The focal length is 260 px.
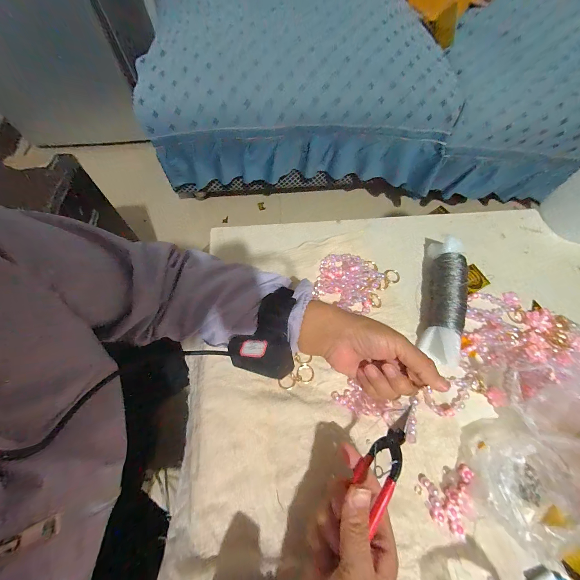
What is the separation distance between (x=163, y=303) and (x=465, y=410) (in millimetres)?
391

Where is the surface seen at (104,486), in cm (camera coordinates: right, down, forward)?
(-14.8, 15.6, 20.4)

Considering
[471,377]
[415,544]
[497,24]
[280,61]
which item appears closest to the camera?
[415,544]

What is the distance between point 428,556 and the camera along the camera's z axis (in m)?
0.263

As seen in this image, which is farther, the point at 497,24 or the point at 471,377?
the point at 497,24

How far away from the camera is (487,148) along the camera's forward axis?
788mm

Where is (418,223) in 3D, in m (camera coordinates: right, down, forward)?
(0.214, -0.110, 0.424)

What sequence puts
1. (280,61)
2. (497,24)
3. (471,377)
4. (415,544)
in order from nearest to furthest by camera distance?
(415,544) < (471,377) < (280,61) < (497,24)

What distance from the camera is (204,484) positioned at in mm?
285

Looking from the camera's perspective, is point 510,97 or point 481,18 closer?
point 510,97

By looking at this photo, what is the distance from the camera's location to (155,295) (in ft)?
0.923

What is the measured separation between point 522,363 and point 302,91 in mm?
788

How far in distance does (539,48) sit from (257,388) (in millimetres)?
1209

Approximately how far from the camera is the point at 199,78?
25.24 inches

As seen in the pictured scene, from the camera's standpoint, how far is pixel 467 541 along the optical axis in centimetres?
26.6

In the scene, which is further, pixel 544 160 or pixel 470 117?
pixel 544 160

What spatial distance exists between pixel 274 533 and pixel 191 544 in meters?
0.086

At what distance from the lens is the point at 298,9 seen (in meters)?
0.755

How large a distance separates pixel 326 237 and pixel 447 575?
0.412m

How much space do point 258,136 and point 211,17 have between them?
0.346 m

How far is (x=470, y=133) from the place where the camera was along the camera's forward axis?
2.471 feet

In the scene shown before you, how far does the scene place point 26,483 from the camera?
0.149m

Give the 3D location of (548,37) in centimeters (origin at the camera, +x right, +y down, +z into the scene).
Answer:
(76.0, -74.4, 75.2)
